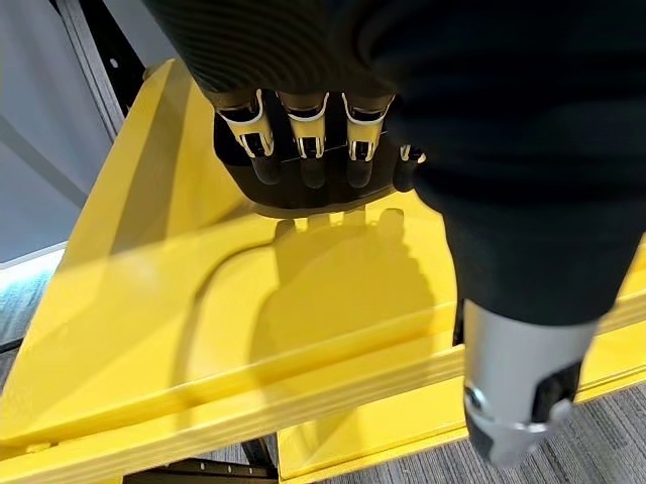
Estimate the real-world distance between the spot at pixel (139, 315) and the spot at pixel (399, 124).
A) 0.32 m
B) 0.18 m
B
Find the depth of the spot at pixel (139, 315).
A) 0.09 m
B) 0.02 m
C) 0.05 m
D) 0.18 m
D
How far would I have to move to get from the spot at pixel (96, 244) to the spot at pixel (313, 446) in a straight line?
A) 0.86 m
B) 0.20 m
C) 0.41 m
C
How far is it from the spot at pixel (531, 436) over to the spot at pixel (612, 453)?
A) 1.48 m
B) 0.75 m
B
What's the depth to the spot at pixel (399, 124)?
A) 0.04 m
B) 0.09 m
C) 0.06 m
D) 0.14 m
C
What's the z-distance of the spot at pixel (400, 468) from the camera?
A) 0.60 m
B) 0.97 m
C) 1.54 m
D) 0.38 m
A
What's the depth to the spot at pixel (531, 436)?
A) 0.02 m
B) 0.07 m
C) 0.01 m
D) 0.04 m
B
